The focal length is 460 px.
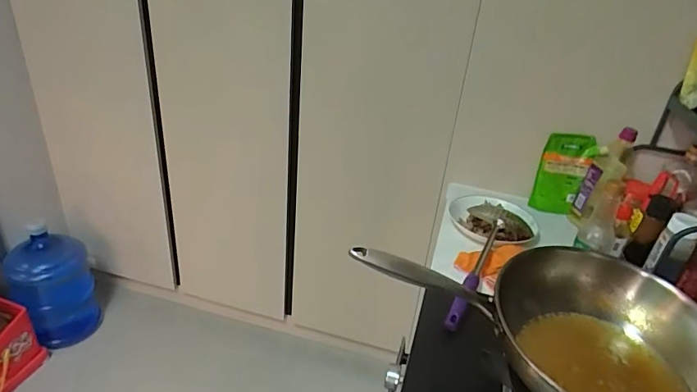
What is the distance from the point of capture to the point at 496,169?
1.217 m

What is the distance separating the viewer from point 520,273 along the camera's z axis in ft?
2.312

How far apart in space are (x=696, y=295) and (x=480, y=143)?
534 millimetres

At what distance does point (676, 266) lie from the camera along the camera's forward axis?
814mm

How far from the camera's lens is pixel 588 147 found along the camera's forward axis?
1100mm

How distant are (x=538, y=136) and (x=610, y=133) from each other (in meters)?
0.161

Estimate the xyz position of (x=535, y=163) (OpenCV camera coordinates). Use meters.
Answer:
(0.478, -0.083, 1.180)

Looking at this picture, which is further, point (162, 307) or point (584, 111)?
point (162, 307)

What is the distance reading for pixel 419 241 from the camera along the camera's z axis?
1.194m

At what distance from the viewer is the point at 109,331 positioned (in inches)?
67.62

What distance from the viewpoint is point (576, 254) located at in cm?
69.5

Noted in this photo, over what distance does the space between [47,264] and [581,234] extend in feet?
5.183

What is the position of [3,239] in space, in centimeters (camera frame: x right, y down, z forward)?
(-102.6, 13.0, 137.0)

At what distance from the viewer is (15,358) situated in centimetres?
121.7

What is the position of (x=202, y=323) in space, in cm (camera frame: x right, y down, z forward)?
(-56.5, 49.5, 178.8)

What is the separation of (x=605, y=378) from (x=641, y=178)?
573 millimetres

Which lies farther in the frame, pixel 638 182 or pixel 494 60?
pixel 638 182

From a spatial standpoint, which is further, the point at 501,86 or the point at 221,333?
the point at 221,333

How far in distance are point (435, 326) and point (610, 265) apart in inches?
12.05

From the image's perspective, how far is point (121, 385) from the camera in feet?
4.900

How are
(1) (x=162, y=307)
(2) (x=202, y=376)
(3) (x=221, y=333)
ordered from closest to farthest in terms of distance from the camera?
1. (2) (x=202, y=376)
2. (3) (x=221, y=333)
3. (1) (x=162, y=307)

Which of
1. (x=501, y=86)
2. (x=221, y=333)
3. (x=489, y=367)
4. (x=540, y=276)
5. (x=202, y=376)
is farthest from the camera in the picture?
(x=221, y=333)

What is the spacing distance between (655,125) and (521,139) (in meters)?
0.303
